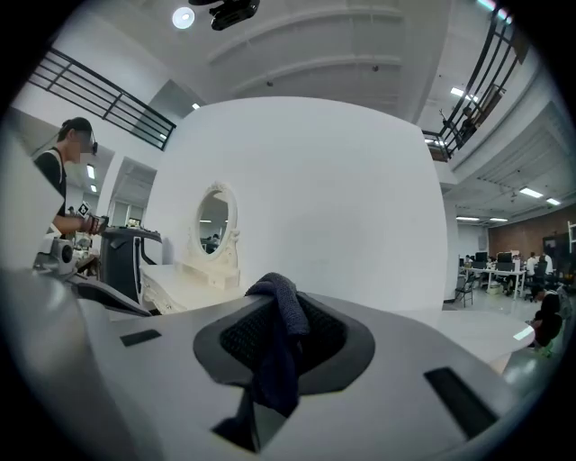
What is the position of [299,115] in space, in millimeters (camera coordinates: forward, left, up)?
(1007, -102, 1017)

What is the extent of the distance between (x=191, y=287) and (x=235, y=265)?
0.344 meters

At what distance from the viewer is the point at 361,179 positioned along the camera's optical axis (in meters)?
0.745

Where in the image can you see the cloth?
[280,347]

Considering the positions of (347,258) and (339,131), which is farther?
(339,131)

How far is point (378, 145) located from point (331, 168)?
0.381m

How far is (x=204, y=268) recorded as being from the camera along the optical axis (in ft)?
3.134

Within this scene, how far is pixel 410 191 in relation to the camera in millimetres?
630

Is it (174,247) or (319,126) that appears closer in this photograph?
(319,126)

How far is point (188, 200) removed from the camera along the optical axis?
4.403ft

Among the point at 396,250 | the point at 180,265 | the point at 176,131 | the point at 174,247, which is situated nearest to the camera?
the point at 396,250

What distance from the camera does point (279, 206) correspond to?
90.8 cm

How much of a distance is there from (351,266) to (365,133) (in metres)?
0.922

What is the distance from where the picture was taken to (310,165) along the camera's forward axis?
2.889 ft

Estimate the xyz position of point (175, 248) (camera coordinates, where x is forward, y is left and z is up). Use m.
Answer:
(1.305, 1.309, -0.228)

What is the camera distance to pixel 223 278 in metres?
0.811

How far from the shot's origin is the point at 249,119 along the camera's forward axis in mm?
1235

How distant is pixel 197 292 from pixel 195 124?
9.062ft
